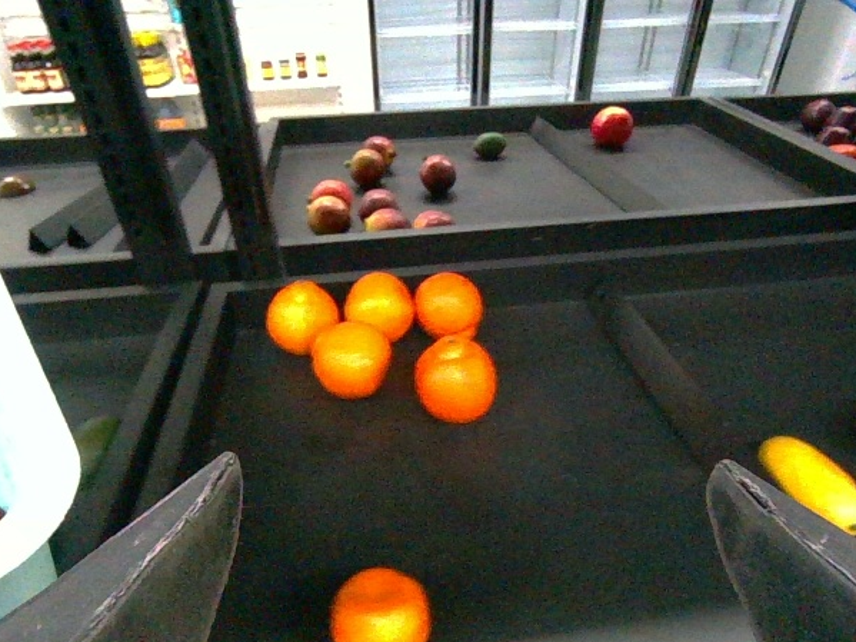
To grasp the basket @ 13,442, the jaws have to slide left.
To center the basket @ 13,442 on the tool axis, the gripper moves 0.177 metres left and 0.078 metres down.
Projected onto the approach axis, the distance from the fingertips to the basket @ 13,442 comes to 0.104 metres.
